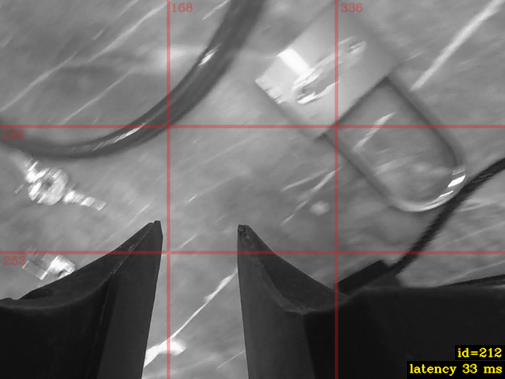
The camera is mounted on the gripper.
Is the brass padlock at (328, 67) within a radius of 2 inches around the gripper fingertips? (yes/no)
No.
